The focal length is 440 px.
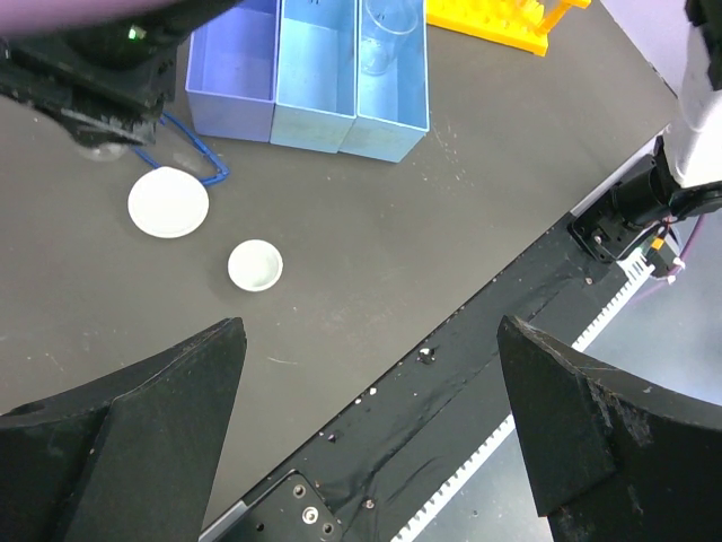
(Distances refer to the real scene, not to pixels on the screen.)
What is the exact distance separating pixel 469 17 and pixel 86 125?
19.01 inches

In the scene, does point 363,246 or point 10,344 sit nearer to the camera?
point 10,344

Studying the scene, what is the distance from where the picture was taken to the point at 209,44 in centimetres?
45.8

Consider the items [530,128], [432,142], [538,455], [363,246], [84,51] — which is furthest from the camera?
[530,128]

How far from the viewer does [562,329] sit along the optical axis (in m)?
0.494

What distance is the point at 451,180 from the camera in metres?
0.509

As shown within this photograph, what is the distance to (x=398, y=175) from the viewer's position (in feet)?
1.604

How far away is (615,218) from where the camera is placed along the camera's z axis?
21.44 inches

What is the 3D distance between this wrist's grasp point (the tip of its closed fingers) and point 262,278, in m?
0.257

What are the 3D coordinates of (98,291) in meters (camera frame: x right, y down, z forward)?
(-0.228, 0.017, 0.372)

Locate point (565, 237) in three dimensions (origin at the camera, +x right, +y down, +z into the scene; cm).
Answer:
(24.2, -4.1, 53.4)

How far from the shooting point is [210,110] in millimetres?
391

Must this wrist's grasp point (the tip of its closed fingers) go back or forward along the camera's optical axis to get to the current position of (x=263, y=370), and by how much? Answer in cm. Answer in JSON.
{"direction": "forward", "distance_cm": 24.6}

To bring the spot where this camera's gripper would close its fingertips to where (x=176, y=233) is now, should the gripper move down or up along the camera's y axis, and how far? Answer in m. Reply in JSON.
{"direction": "up", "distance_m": 0.053}

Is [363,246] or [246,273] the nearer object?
[246,273]

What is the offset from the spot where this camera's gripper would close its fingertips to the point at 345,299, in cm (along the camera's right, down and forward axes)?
(-2.2, 0.8, 28.6)

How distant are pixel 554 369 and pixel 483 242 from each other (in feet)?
1.348

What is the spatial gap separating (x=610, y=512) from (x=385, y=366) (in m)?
0.355

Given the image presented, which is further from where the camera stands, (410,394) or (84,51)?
(410,394)

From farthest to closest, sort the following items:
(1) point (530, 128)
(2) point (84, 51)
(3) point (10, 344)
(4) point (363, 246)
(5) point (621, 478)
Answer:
(1) point (530, 128), (4) point (363, 246), (3) point (10, 344), (2) point (84, 51), (5) point (621, 478)

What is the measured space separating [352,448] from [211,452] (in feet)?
0.990

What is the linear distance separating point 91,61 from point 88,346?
23.6 centimetres

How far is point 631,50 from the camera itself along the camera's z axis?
2.197ft

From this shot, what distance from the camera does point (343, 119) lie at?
0.406 m

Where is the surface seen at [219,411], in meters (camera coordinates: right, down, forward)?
(-0.042, 0.040, 0.126)

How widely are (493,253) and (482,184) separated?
85mm

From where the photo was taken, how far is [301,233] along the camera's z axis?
1.439ft
